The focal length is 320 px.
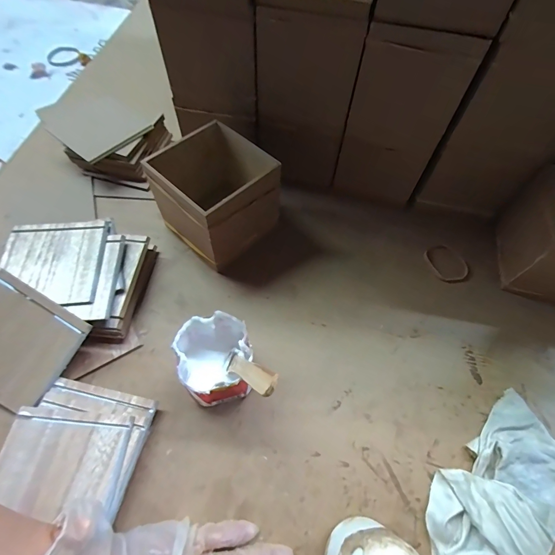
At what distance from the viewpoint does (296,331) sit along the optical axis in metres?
0.382

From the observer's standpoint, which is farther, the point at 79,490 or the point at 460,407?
the point at 460,407

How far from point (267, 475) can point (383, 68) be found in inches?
20.01

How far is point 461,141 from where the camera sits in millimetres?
475

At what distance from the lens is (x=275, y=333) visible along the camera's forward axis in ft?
1.233

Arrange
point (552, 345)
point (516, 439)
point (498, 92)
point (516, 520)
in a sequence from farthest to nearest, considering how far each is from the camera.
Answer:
point (498, 92) > point (552, 345) > point (516, 439) > point (516, 520)

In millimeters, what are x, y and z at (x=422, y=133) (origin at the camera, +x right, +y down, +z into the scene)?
(210, -209, 470)

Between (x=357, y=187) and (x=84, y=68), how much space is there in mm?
597

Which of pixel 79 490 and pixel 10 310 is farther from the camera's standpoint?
pixel 10 310

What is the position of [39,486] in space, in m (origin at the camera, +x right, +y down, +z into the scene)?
(-0.200, 0.176, 0.273)

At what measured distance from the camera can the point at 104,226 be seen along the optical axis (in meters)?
0.391

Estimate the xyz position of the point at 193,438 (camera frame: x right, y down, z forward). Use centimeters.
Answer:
(-8.2, 15.8, 31.8)

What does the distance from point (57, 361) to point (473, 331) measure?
17.81 inches

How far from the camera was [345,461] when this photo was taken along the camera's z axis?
12.36 inches

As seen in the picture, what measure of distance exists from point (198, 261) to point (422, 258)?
297 mm

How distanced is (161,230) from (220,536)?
0.352 meters

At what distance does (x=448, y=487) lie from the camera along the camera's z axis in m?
0.297

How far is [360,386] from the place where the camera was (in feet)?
1.152

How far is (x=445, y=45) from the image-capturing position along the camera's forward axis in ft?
1.339

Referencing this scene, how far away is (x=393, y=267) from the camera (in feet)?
1.392

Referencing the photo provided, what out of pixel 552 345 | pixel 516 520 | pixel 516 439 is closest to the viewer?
pixel 516 520

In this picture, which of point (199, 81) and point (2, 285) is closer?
point (2, 285)

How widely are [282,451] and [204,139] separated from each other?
0.366 meters
